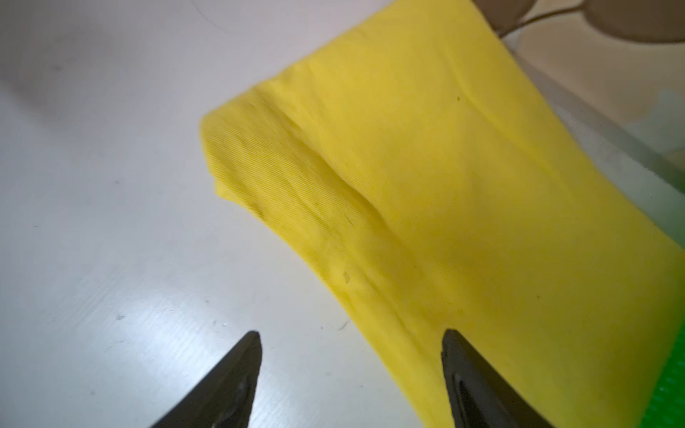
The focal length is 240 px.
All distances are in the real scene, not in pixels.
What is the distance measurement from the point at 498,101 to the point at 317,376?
25.7 centimetres

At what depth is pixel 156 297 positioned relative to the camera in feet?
0.633

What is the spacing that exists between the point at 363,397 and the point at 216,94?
0.273 m

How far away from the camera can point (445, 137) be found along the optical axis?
0.645 feet

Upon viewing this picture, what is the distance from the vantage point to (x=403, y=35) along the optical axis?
202 mm

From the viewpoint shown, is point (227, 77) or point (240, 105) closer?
point (240, 105)

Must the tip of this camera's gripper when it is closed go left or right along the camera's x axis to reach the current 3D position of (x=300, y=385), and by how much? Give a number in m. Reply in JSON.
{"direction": "left", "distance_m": 0.036}

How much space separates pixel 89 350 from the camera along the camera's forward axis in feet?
0.609

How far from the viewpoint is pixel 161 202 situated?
204 millimetres

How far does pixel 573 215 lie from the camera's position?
19.1 centimetres

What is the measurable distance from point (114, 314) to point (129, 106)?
167 millimetres

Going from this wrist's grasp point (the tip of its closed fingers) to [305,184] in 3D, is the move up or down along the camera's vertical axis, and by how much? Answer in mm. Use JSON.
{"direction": "up", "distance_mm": 66}

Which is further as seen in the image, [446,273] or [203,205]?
[203,205]

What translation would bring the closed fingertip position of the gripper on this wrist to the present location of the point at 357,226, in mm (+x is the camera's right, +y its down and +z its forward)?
(8, -39, 76)

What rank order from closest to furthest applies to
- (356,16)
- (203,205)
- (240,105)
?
(240,105), (203,205), (356,16)

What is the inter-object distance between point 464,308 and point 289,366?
0.141 meters

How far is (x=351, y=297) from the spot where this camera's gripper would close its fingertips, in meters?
0.074

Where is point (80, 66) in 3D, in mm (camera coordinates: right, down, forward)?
(-245, -122, 219)

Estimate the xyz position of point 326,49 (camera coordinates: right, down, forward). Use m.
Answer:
(-0.018, -0.125, 0.201)

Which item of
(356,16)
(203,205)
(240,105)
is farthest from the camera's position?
(356,16)

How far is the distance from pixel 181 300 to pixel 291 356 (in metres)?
0.098

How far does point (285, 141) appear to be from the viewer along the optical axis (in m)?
0.177

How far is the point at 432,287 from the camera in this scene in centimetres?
17.6

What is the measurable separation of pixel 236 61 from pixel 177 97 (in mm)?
61

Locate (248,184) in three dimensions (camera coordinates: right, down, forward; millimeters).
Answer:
(-68, -15, 163)

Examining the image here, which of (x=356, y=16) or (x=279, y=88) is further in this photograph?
(x=356, y=16)

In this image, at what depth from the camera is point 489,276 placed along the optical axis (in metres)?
0.182
